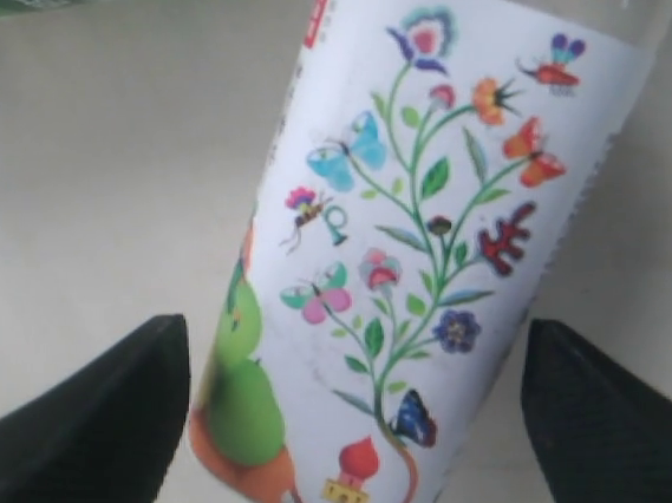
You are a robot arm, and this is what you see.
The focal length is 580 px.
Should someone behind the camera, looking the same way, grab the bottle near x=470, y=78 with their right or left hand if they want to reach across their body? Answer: left
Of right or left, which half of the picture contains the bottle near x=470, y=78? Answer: right
